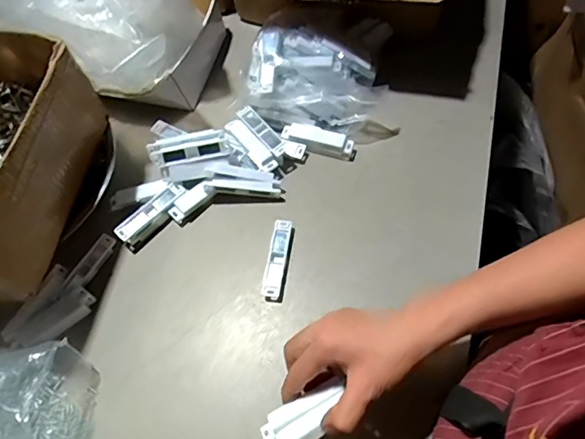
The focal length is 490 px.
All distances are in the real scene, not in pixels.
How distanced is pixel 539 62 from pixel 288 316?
912mm

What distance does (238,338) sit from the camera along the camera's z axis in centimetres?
52.6

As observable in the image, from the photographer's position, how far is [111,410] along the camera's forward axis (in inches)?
20.06

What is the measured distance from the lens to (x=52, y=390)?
1.707ft

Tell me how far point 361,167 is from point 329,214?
74 millimetres

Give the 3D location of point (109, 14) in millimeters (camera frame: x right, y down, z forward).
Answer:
(-238, -267, 644)

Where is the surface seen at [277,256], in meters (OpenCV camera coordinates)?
(-0.017, 0.042, 0.572)

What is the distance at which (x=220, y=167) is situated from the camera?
59.0 centimetres

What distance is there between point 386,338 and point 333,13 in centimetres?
45.9

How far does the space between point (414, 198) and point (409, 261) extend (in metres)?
0.083

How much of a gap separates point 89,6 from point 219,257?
0.370 meters

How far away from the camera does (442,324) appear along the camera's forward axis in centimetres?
41.3

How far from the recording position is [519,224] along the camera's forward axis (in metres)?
0.931

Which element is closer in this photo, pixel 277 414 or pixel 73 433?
pixel 277 414

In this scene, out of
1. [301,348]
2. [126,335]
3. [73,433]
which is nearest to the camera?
[301,348]

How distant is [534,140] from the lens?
0.953m

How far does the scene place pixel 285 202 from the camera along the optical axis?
0.609 metres

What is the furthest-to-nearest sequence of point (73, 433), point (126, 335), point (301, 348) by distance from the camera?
point (126, 335) → point (73, 433) → point (301, 348)

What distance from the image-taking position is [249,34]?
2.445ft

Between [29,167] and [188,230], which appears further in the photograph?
[188,230]

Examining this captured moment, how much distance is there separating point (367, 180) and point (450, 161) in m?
0.109

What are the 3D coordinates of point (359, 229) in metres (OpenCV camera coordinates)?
(0.081, 0.012, 0.588)
